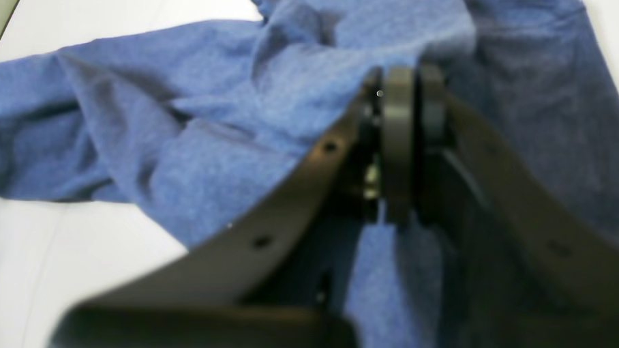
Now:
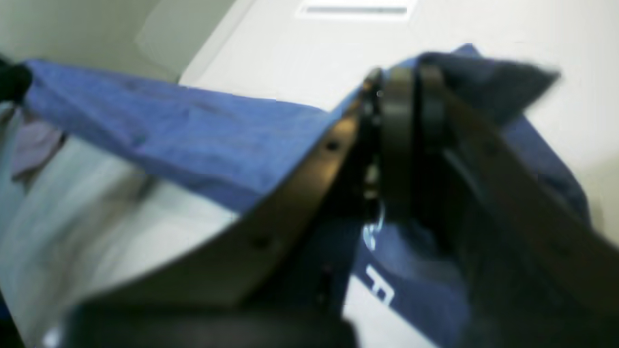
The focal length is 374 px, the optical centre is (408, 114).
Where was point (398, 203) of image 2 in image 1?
on the gripper
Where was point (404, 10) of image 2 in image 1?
out of view
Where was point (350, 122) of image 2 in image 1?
on the gripper
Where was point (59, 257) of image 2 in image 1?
out of view
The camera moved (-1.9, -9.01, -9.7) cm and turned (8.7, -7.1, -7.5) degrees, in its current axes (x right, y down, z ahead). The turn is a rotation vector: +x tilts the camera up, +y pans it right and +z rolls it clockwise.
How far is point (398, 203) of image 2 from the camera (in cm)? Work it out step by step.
In image 1: it moves with the camera, so can't triangulate
Depth by eye: about 9.9 cm
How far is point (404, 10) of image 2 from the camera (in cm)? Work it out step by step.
In image 1: out of view, so can't triangulate
Depth by eye: about 51.0 cm
